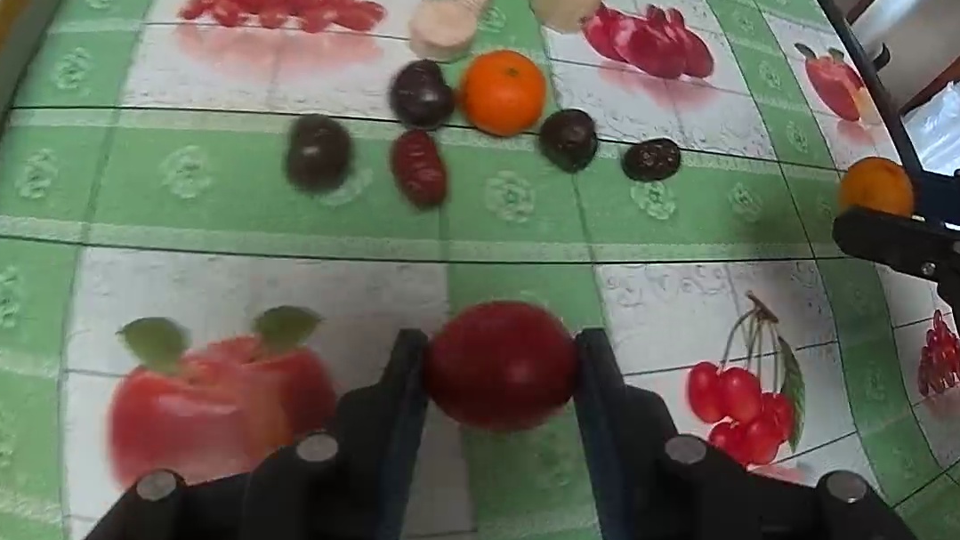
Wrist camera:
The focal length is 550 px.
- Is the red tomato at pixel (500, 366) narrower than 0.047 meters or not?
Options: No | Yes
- Yes
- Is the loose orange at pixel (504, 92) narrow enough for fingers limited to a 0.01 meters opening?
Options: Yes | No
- No
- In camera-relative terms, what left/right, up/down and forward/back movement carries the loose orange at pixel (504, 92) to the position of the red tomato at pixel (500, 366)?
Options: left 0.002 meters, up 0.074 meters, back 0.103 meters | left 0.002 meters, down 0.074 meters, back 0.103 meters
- left 0.002 meters, down 0.074 meters, back 0.103 meters
